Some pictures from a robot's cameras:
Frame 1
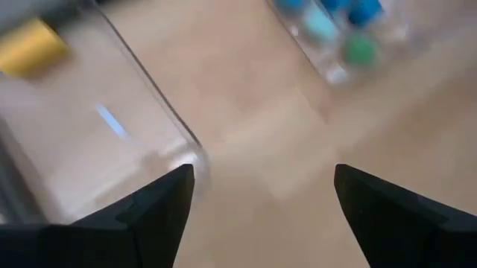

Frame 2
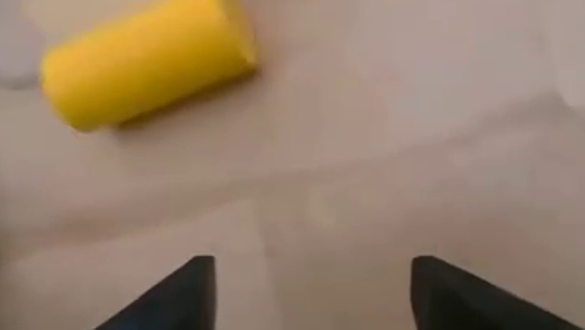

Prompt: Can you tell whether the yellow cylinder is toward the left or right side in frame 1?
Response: Left.

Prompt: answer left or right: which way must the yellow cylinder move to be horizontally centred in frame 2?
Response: Right.

